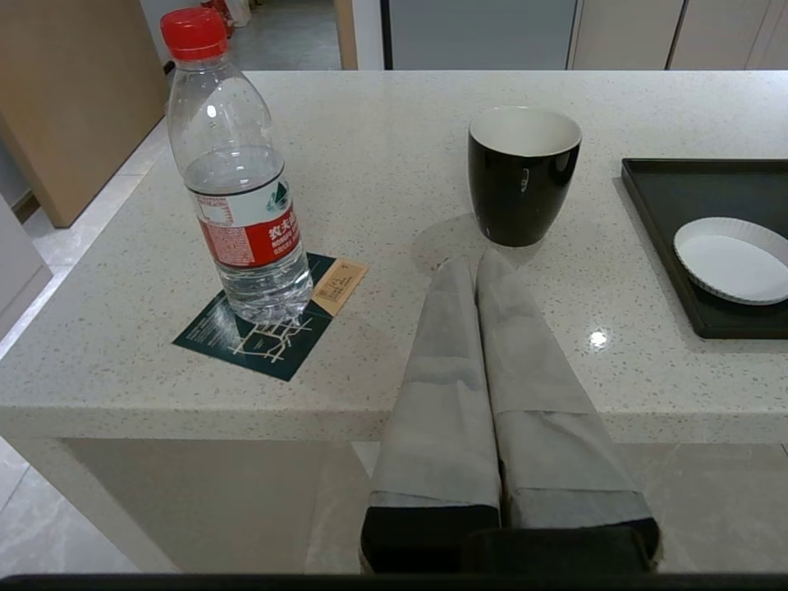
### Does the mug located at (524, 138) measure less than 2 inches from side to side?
No

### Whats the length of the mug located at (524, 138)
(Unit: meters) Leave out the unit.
0.121

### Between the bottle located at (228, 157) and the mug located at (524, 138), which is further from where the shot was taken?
mug

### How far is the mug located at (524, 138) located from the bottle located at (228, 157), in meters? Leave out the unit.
0.265

